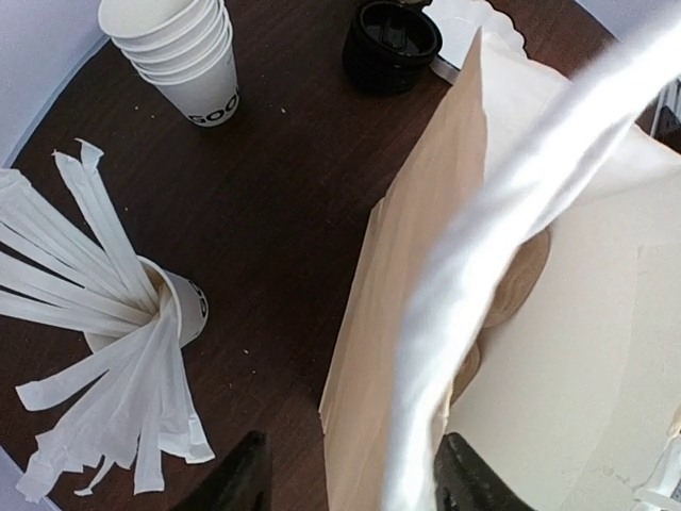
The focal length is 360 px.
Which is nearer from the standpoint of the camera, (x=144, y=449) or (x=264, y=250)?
(x=144, y=449)

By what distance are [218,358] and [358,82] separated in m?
0.315

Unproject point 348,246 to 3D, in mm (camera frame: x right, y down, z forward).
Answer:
(-1, -19, 349)

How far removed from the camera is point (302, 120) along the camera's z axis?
35.5 centimetres

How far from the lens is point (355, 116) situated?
0.360 meters

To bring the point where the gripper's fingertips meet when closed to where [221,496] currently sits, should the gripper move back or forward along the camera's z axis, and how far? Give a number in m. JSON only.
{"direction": "back", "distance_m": 0.032}

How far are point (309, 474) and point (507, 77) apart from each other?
37.4cm

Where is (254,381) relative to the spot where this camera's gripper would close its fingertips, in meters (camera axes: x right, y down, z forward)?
(-0.094, 0.060, 0.239)

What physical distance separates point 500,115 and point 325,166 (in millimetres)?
286

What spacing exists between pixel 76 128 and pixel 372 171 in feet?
1.214

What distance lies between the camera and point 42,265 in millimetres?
172

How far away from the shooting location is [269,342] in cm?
33.6

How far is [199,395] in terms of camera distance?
0.327 m

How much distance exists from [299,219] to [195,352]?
17.0 centimetres

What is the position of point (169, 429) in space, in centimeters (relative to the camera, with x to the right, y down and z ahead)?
(-7.6, 6.9, 12.8)

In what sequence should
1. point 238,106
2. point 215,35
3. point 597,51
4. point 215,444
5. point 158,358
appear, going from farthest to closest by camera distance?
point 597,51 > point 238,106 > point 215,444 > point 215,35 > point 158,358

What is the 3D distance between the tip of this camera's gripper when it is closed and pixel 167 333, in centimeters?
16.1

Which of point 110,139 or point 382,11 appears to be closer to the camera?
point 382,11

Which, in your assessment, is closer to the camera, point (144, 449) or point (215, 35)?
point (144, 449)

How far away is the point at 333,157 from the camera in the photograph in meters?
0.355

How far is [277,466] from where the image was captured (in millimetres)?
327

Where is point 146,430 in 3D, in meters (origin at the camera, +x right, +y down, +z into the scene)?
(-0.088, 0.071, 0.127)

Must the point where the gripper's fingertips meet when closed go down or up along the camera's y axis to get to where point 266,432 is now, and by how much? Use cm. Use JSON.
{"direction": "down", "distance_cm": 11.5}

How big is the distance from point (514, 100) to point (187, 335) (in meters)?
0.277

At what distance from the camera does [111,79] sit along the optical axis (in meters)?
0.339

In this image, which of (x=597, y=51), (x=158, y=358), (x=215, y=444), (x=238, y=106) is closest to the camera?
(x=158, y=358)

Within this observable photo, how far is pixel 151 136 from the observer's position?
339 millimetres
